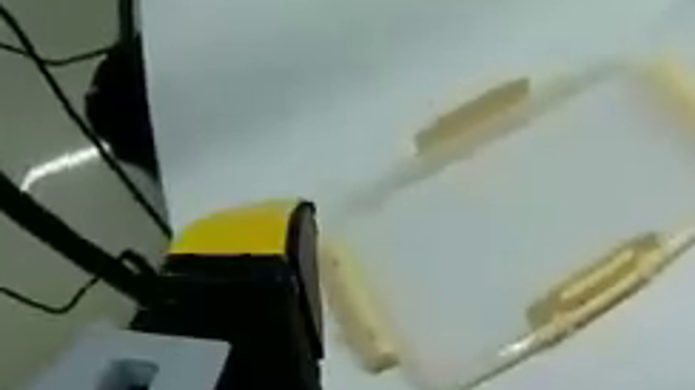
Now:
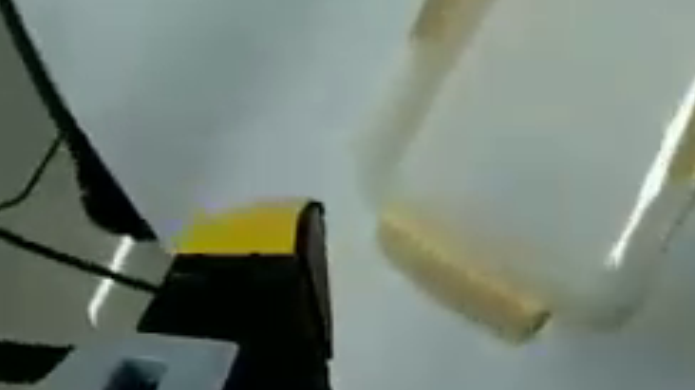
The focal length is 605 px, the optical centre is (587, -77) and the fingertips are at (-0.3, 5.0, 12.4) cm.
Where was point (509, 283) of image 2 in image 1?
[381, 326]
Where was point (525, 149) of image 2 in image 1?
[449, 253]
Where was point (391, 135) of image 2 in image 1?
[361, 200]
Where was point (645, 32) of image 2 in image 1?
[576, 219]
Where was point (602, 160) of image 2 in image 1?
[497, 286]
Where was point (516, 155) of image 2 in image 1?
[441, 253]
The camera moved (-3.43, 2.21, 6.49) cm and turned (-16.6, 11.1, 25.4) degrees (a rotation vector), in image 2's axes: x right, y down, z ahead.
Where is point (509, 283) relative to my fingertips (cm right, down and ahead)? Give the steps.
Match in image 1: (381, 326)
Lens distortion: too large to triangulate
Depth by eye ≈ 17.6 cm
Right of the camera ≈ -2.6 cm
Down from the camera ≈ 12.1 cm
Offset = (right, down, depth) − fingertips = (-2.6, 12.1, 17.6) − (-0.3, 5.0, 12.4) = (-2.3, 7.1, 5.2) cm
Would closing now pinch that exact spot? no
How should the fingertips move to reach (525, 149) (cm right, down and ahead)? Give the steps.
Match in image 1: (449, 253)
Lens distortion: too large to triangulate
Depth by eye ≈ 19.9 cm
Right of the camera ≈ -2.1 cm
Down from the camera ≈ 7.9 cm
Offset = (right, down, depth) − fingertips = (-2.1, 7.9, 19.9) − (-0.3, 5.0, 12.4) = (-1.8, 2.9, 7.5) cm
Would closing now pinch that exact spot? no
